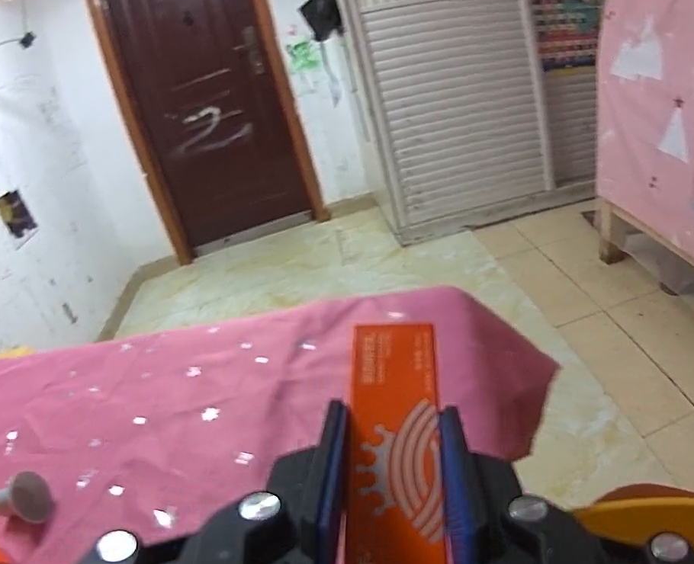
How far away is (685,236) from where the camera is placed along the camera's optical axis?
3.481 ft

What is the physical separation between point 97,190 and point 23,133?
0.698 meters

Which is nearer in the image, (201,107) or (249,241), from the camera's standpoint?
(201,107)

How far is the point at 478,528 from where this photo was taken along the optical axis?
72mm

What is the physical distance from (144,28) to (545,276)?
229.1 centimetres

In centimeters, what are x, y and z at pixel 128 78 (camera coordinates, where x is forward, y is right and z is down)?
(216.1, -118.7, -109.4)

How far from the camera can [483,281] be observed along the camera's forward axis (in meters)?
1.685

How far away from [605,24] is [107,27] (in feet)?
7.523

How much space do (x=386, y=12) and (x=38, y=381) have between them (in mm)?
1735

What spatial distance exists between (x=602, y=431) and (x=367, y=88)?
1472 millimetres

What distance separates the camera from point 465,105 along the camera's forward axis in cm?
181.4

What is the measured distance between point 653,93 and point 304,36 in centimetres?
169.3

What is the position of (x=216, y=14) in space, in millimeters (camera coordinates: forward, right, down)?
(2091, -699, -1390)

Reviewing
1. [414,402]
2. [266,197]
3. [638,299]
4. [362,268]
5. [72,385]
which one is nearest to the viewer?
[414,402]

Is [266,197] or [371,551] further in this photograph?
[266,197]

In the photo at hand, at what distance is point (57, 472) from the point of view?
0.852 ft

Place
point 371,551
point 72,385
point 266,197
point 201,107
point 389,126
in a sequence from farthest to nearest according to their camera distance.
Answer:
point 266,197, point 201,107, point 389,126, point 72,385, point 371,551

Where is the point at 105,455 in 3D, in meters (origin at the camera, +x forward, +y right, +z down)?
(0.265, -0.162, 0.110)

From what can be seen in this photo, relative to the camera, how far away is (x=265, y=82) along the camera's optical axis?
2.284 metres

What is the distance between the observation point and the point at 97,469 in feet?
0.838

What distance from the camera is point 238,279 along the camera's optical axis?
2.258 m

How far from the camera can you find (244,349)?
325 mm

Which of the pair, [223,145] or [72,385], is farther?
[223,145]
